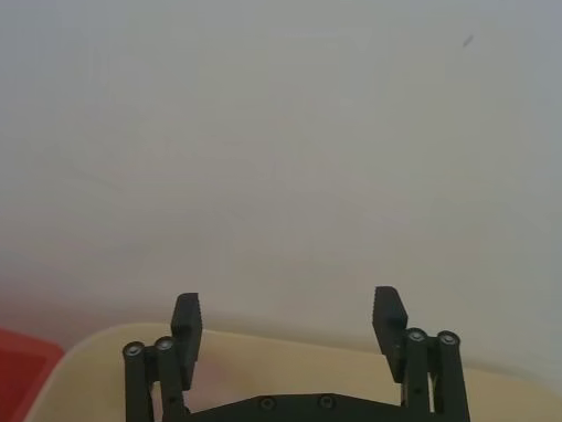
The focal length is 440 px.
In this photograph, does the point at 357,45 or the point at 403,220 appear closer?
the point at 357,45

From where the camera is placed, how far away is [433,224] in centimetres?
23.8

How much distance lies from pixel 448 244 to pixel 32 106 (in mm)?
232

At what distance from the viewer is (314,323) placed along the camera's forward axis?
28.1 centimetres

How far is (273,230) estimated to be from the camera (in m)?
0.246

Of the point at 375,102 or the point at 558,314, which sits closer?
the point at 375,102

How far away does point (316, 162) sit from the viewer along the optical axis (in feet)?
0.729

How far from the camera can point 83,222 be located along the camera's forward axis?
0.820 feet

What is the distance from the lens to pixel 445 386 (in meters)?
0.132

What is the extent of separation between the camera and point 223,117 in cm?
21.2

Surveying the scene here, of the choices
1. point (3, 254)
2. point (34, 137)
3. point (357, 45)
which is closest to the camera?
point (357, 45)

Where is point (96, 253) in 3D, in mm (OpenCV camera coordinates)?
(-113, 26, 261)

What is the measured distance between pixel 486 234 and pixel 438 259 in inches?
1.12

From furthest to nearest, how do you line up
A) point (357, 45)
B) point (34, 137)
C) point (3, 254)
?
point (3, 254), point (34, 137), point (357, 45)

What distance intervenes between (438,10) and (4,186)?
0.239 meters

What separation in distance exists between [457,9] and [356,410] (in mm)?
160

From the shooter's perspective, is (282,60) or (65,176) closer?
(282,60)

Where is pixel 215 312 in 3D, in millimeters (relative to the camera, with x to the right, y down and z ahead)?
(-43, 66, 281)

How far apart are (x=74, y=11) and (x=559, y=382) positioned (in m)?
0.367

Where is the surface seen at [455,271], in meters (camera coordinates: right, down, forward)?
(0.101, 0.035, 0.254)

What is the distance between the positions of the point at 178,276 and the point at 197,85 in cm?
12.0

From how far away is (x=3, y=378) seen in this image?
241mm

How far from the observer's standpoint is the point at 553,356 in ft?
0.938
